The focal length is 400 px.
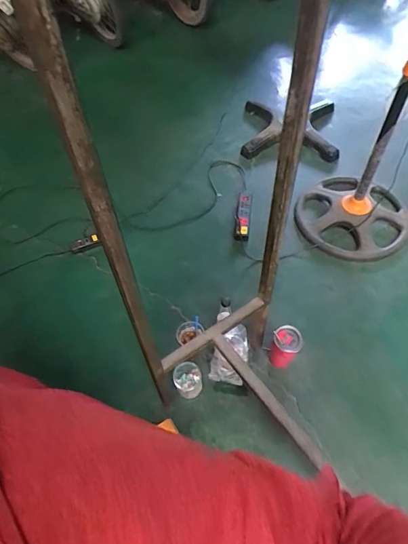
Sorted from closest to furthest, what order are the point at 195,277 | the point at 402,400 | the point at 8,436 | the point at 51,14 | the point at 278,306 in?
the point at 8,436
the point at 51,14
the point at 402,400
the point at 278,306
the point at 195,277

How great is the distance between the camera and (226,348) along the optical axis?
3.548ft

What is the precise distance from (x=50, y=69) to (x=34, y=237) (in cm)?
133.1

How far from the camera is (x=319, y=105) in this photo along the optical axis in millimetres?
2248

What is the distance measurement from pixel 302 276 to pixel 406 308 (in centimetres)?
38.7

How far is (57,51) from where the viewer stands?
1.197 ft

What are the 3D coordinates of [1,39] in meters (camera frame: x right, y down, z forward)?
(-0.853, -0.975, 1.679)

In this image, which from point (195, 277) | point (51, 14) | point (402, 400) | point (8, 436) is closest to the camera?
point (8, 436)

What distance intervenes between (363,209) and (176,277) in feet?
2.74

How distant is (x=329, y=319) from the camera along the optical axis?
145.7 centimetres

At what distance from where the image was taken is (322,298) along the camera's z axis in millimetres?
1516

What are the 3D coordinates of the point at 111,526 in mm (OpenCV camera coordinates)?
(-33, 91, 143)

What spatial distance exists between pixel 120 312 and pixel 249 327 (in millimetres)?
527

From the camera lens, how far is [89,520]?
14.0 cm

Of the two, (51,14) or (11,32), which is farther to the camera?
(11,32)

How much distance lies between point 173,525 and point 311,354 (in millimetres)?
1315

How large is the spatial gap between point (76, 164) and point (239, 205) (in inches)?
53.70

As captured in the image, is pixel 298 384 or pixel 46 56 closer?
pixel 46 56

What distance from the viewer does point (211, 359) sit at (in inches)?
54.12

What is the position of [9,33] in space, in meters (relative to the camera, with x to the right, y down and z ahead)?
(-0.789, -0.965, 1.619)

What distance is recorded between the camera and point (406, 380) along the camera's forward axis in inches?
49.83

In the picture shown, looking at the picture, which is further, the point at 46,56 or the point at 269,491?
the point at 46,56

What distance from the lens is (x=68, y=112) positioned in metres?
0.42
